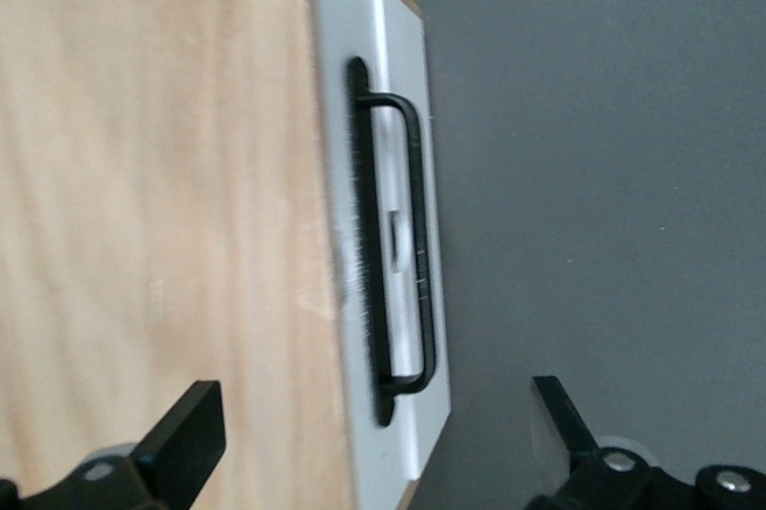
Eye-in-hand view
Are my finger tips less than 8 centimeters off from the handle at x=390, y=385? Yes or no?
no
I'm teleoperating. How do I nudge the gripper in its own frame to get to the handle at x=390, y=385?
left: 0.2 centimeters, down: 4.9 centimeters, forward: 13.7 centimeters
